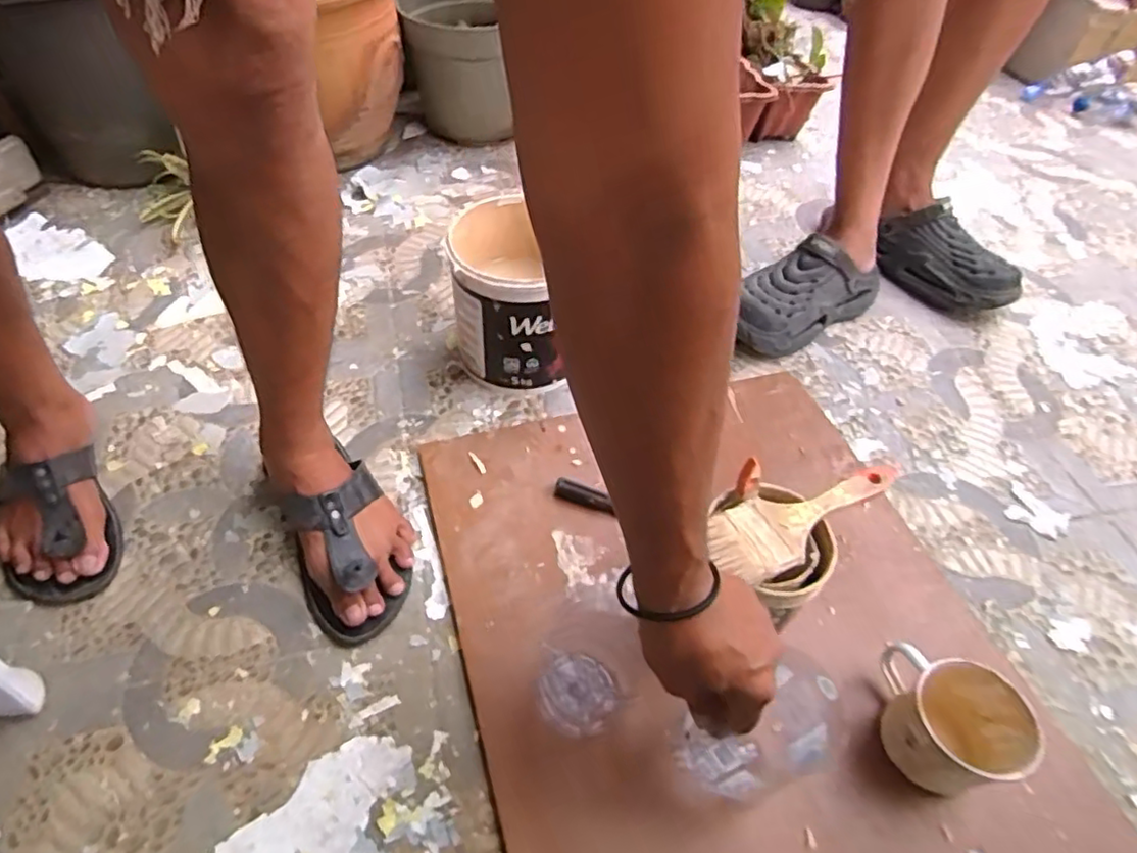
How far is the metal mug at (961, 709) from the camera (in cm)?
56.0
